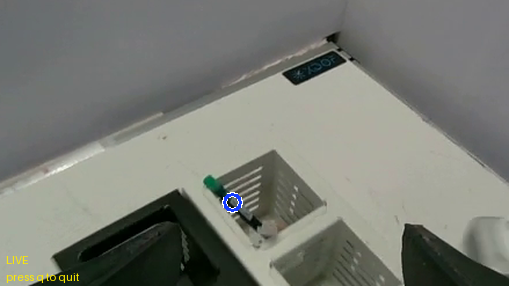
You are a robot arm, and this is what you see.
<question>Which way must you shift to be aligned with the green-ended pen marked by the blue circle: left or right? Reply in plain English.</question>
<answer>In this image, the green-ended pen marked by the blue circle sits on the gripper's left.</answer>
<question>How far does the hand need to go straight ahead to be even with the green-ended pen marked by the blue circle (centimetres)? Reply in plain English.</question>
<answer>The along-axis distance from the fingertips to the green-ended pen marked by the blue circle works out to 15.7 cm.</answer>
